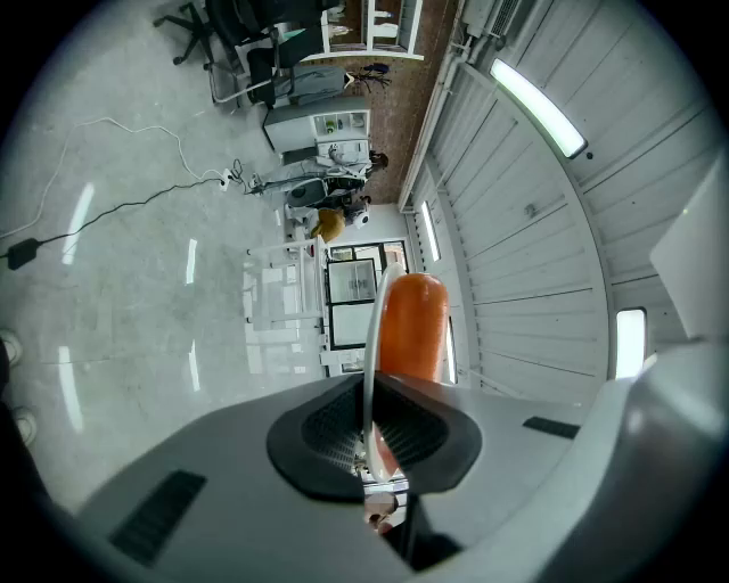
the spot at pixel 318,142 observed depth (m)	2.04
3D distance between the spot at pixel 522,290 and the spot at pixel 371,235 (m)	3.71
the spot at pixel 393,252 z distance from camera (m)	4.63
